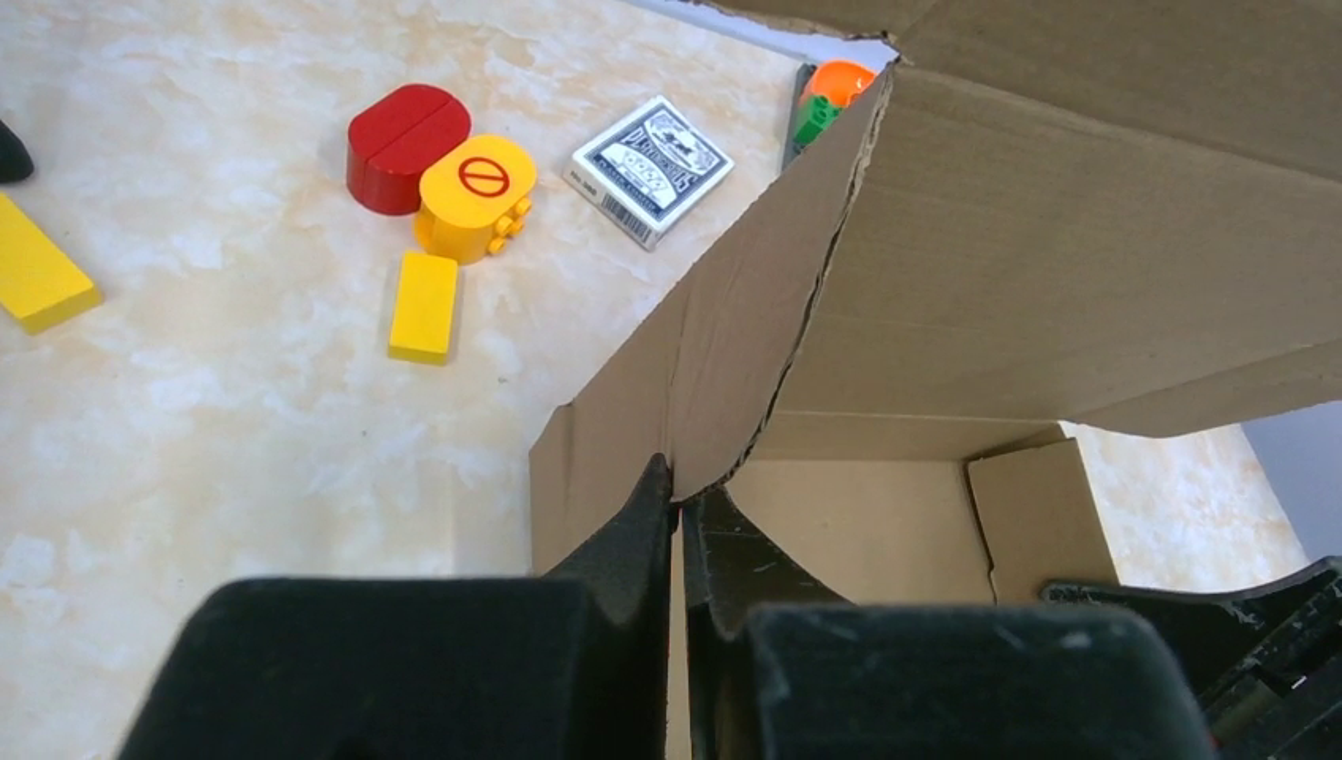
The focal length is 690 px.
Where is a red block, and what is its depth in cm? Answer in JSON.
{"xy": [412, 125], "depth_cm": 31.8}
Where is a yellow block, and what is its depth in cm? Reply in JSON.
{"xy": [48, 292], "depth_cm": 24.4}
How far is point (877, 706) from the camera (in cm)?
3.0
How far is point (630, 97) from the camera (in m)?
0.44
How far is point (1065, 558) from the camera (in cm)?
33.5
